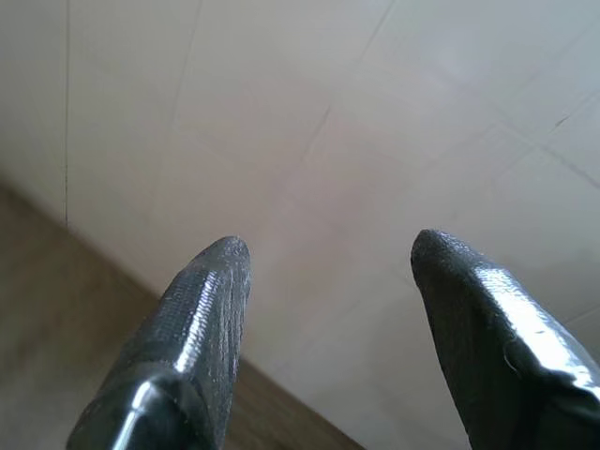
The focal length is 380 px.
(1) depth of point (x=407, y=87)
I need it in inches. Answer in a sentence.
Solution: The estimated depth of point (x=407, y=87) from the camera is 15.9 in.
(2) I'd like the distance from the camera to point (x=54, y=280). I need it in inches. Answer in a sentence.
Solution: The camera is separated from point (x=54, y=280) by 31.8 in.
(3) distance camera point (x=333, y=40)
I need it in inches. Answer in a sentence.
Solution: Point (x=333, y=40) lies at roughly 16.1 in from the camera.
(4) Work out how far point (x=301, y=406) is from the camera's viewpoint. I need it in inches. Answer in a sentence.
Solution: The range from the camera to point (x=301, y=406) is 32.9 in.
(5) how far away is point (x=333, y=40) from point (x=422, y=48)
I need it in inches. Answer in a sentence.
Solution: The direct distance between point (x=422, y=48) and point (x=333, y=40) works out to 3.7 in.
(6) What's the spatial distance between point (x=282, y=165) and point (x=407, y=87) in inches? Answer in a sentence.
Solution: The straight-line distance between point (x=282, y=165) and point (x=407, y=87) is 7.4 in.
(7) Identify the one closer to the camera: point (x=500, y=222) or point (x=282, y=165). Answer in a sentence.
Solution: Out of point (x=500, y=222) and point (x=282, y=165), closest to the camera is point (x=500, y=222).
(8) Kindly provide the distance between point (x=500, y=222) and point (x=301, y=406). I need it in inches. Answer in a sentence.
Solution: In the real scene, point (x=500, y=222) and point (x=301, y=406) are separated by 24.2 in, point to point.
